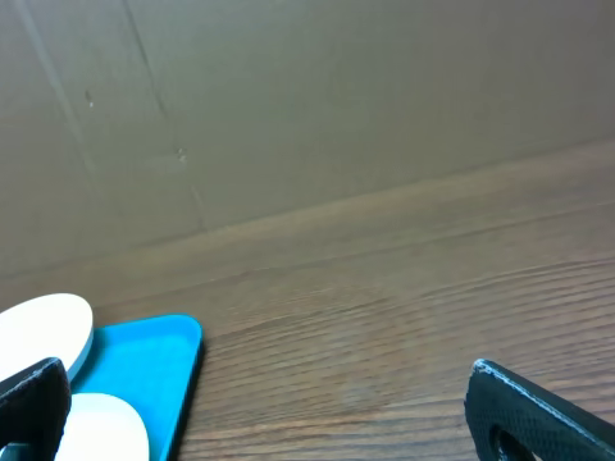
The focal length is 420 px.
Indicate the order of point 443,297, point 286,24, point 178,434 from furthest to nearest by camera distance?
point 286,24
point 443,297
point 178,434

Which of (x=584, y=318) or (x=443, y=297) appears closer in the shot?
(x=584, y=318)

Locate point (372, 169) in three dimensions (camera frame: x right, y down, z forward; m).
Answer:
(0.092, -0.088, 0.614)

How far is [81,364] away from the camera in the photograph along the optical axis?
37.2 centimetres

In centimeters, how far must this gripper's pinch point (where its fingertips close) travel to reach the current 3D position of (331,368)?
25.6

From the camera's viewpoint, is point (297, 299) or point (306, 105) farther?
point (306, 105)

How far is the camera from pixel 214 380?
1.151 ft

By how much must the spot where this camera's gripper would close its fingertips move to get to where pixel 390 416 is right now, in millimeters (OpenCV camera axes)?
(65, 92, 193)

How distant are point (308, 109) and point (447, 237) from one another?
25.4 cm

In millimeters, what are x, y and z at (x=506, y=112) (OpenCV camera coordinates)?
(264, -158, 580)

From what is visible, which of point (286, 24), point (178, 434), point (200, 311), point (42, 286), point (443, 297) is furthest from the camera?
point (42, 286)

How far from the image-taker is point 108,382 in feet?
1.23

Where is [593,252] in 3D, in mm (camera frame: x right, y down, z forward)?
(249, 20, 388)

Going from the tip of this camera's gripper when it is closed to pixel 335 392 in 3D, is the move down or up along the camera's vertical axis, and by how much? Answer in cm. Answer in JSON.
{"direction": "down", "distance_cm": 8.7}

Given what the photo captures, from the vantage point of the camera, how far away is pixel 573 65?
1.820 feet

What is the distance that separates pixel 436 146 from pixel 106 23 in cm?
47.2

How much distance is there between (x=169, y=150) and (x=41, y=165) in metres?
0.20

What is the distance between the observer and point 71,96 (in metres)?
0.55

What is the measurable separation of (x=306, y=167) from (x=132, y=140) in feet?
0.85

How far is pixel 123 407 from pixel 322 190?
1.340 feet

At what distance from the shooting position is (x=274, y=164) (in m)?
0.61

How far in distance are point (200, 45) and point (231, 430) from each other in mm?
461

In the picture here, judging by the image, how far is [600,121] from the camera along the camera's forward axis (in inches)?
23.15

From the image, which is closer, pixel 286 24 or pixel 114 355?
pixel 114 355

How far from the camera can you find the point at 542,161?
0.57 m

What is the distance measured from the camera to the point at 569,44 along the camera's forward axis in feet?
1.78

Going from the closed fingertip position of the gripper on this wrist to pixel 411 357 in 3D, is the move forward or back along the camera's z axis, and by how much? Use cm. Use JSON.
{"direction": "forward", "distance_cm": 23.4}
